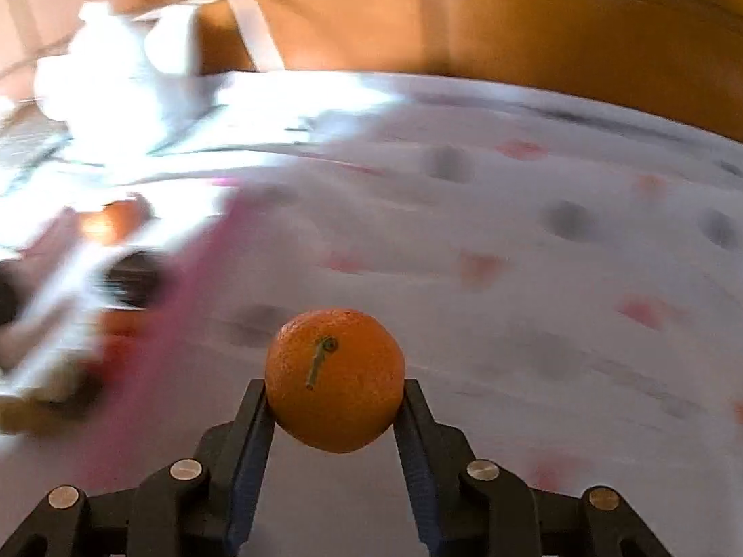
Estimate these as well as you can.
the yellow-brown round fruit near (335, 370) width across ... 4 cm.
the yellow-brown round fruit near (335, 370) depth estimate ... 10 cm.
